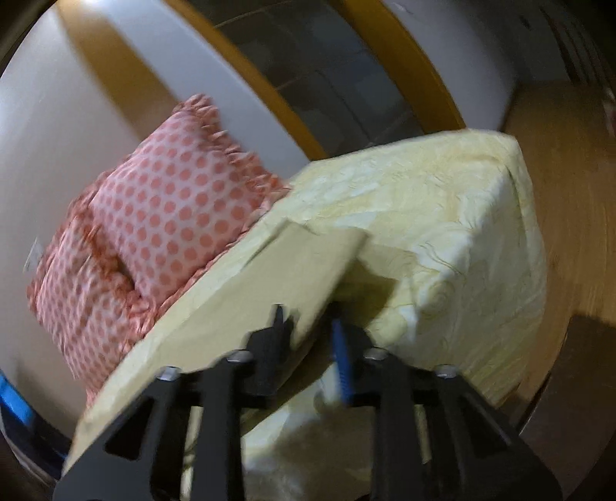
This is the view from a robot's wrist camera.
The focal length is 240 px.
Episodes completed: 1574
Query: From where this photo was taken, how far away is the point at (371, 98), in meters? Format: JSON
Result: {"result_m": 1.033}
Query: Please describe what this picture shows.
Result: A black gripper is positioned in front of a tilted view of a bed with a pale yellow cover, on which a beige cloth and pink polka-dotted pillows rest.
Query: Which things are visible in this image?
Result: Pillows, bedspread, beige cloth, black gripper, wooden floor
Query: How far are the point at (434, 263) and the point at (501, 274) from each other, in meters? Format: JSON
Result: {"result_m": 0.052}
Query: What is the distance between the pale yellow bedspread @ (443, 216) and the point at (164, 118), measured point to point, in meters? Format: JSON
Result: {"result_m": 0.726}
Query: camera to the point at (164, 118) distance pls
Report lengths in meters. Format: JSON
Result: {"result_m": 0.513}
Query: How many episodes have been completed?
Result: 1574 episodes
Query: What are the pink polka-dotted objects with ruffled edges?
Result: Ruffled pillows
